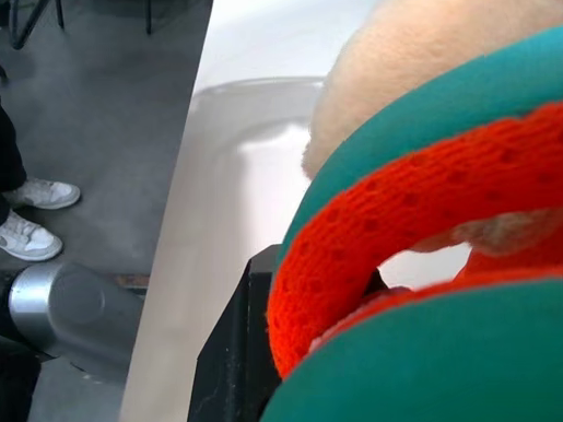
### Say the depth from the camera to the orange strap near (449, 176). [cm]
5.2 cm.

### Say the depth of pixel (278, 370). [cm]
6.1 cm.

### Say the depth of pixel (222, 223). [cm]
30.6 cm.

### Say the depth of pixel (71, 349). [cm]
37.7 cm.

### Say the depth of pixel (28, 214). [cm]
106.0 cm.

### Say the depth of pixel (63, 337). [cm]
36.2 cm.

